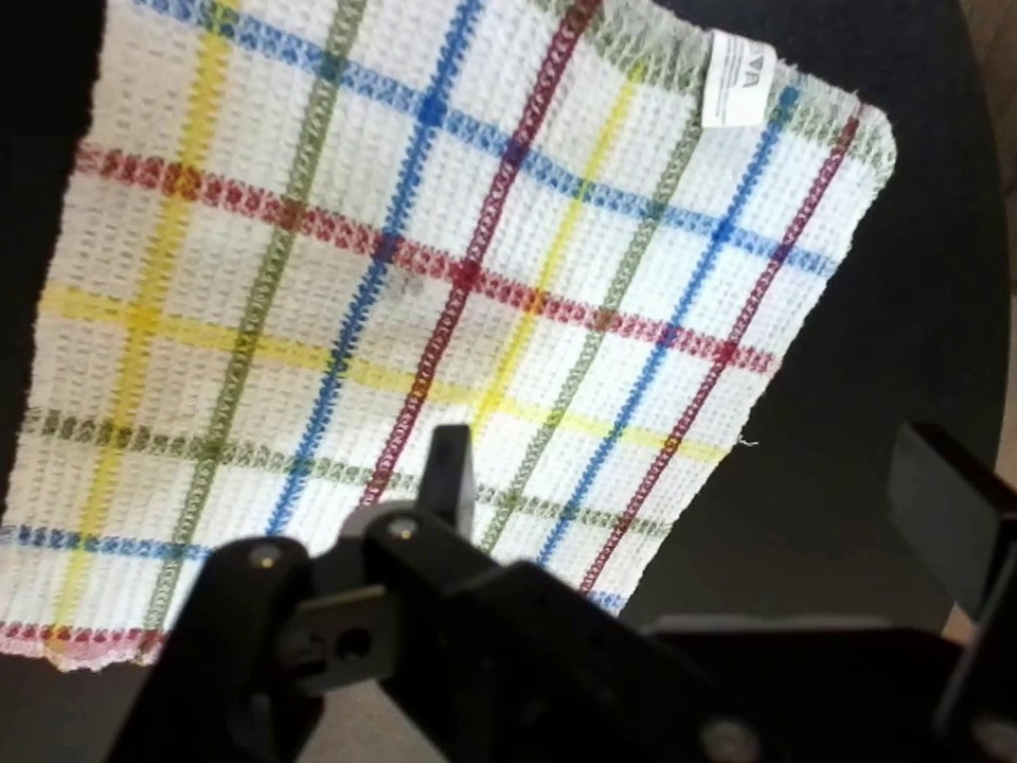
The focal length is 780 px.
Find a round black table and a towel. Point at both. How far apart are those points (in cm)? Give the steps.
Round black table: at (903, 298), depth ≈ 32.6 cm
Towel: at (284, 319), depth ≈ 24.2 cm
Offset in the image plane ≈ 23.2 cm
Depth offset = 32.6 − 24.2 = 8.4 cm
Distance = √(offset in the image plane² + depth offset²) = √(23.2² + 8.4²) = 24.7 cm
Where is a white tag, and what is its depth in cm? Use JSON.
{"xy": [738, 81], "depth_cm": 25.2}
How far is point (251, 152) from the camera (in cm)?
21.6
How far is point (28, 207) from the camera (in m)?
0.205
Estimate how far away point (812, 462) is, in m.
0.361
